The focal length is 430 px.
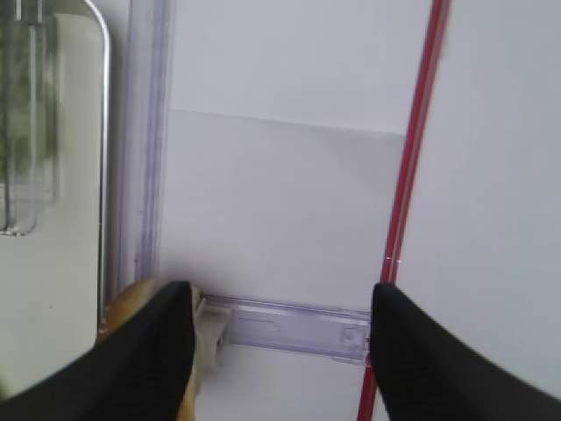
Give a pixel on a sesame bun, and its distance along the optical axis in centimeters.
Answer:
(132,303), 23.6 centimeters

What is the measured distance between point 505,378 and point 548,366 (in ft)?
0.91

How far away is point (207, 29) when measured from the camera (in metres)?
0.26

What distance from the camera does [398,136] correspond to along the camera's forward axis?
268 millimetres

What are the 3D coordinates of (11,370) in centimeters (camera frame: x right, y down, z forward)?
(-20.1, 12.8, 31.8)

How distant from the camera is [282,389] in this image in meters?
0.31

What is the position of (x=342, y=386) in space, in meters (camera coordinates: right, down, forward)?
(0.042, 0.135, 0.307)

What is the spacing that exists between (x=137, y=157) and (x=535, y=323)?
0.938 feet

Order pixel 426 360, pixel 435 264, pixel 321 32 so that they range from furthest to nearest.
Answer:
pixel 435 264 > pixel 321 32 > pixel 426 360

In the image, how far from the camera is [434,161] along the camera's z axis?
271mm

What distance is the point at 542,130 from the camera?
0.863ft

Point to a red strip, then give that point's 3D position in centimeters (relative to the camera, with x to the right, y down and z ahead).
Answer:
(412,176), at (8.2, -1.3, 27.3)

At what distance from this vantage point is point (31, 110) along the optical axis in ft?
0.81

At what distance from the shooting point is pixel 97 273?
293 millimetres

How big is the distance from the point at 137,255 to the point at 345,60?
0.19 m

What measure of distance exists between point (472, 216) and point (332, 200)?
9.0 cm

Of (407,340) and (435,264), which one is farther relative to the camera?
(435,264)

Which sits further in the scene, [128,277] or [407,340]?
[128,277]

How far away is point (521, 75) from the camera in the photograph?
0.26 m
